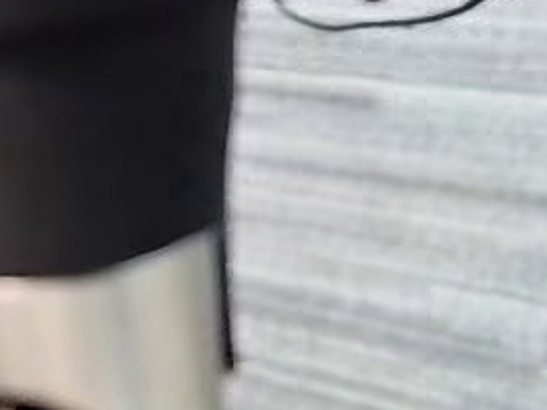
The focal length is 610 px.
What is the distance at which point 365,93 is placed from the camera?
0.581m

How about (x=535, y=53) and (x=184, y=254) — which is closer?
(x=184, y=254)

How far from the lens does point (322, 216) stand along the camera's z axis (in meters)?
0.595

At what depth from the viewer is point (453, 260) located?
1.823ft

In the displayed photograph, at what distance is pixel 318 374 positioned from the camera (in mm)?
597

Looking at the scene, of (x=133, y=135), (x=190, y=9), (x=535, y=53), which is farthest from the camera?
(x=535, y=53)

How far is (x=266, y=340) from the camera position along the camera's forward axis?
0.614 meters

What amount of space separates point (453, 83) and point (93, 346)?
50.3cm

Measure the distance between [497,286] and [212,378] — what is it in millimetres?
466

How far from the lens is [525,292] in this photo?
53.7 cm

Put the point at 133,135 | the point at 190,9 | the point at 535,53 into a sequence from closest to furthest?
the point at 190,9, the point at 133,135, the point at 535,53

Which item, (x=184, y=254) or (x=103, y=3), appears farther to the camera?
(x=184, y=254)

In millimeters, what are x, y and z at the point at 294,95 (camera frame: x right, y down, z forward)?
(21, -111, 604)

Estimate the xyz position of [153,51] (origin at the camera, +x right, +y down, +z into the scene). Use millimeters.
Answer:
(-18, -23, 89)

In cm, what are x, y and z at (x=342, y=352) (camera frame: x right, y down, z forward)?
(6.4, 13.5, 58.9)

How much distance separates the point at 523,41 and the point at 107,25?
1.719 feet

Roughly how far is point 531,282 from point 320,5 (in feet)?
1.068

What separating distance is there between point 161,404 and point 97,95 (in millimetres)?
60

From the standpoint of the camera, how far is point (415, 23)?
0.564 metres

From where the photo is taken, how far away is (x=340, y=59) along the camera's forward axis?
58.8 cm

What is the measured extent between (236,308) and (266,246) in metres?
0.069

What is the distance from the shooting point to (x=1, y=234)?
104 mm

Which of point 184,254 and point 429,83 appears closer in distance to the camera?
point 184,254
